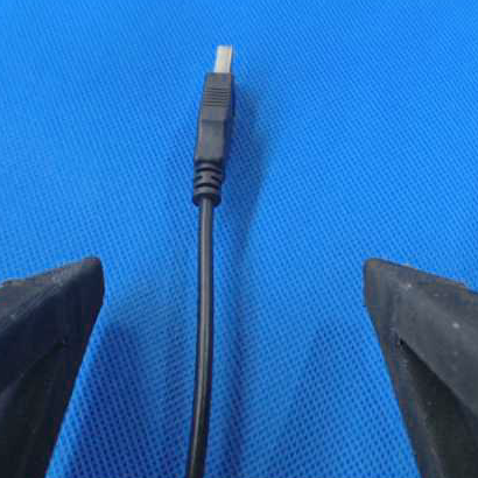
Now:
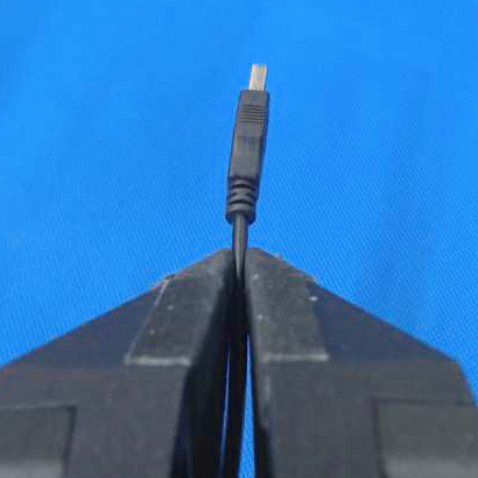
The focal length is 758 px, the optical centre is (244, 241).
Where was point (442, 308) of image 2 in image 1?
[474, 201]
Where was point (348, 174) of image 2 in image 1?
[353, 54]
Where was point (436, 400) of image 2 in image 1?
on the gripper
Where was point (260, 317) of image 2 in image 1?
on the gripper
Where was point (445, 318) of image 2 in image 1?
out of view
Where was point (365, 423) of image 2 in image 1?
on the gripper
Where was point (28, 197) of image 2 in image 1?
out of view
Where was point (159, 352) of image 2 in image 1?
on the gripper
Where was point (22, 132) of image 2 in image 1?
out of view
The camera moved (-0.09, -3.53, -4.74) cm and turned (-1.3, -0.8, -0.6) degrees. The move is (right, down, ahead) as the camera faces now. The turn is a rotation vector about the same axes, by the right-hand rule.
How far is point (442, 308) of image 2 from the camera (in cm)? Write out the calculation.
In image 1: (474, 201)
Lens distortion: small
With the camera's turn undone = (474, 201) rotated by (1.3, 0.8, 0.6) degrees = (486, 186)
Parallax in y = 186 - 308 = -122 px
Pixels from centre = 186 - 241 = -55 px
Depth = (focal length * move down - pixels from centre * move ahead) / parallax = (758 * (-3.53) - (-55) * (-4.74)) / (-122) = (-2675.74 - 260.7) / (-122) = -2936.44 / (-122) = 24.1 cm
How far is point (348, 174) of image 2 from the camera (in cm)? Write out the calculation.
In image 1: (353, 54)
Lens distortion: small
With the camera's turn undone = (353, 54) rotated by (1.3, 0.8, 0.6) degrees = (367, 36)
Parallax in y = 36 - 174 = -138 px
Pixels from centre = 36 - 241 = -205 px
Depth = (focal length * move down - pixels from centre * move ahead) / parallax = (758 * (-3.53) - (-205) * (-4.74)) / (-138) = (-2675.74 - 971.7) / (-138) = -3647.44 / (-138) = 26.4 cm
